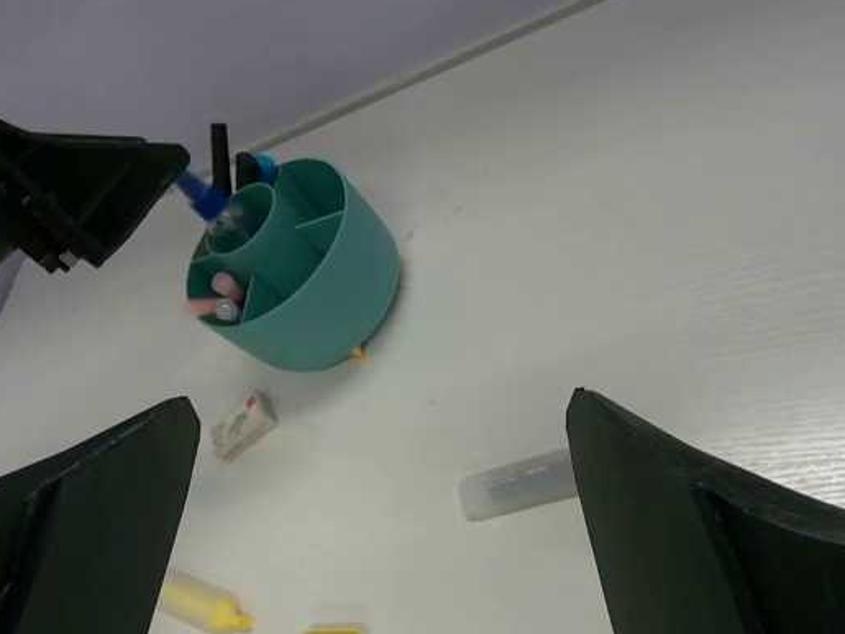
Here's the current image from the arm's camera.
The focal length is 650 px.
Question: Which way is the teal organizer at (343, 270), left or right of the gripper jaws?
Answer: Left.

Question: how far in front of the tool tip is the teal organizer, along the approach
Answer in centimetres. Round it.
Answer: Approximately 23 centimetres.

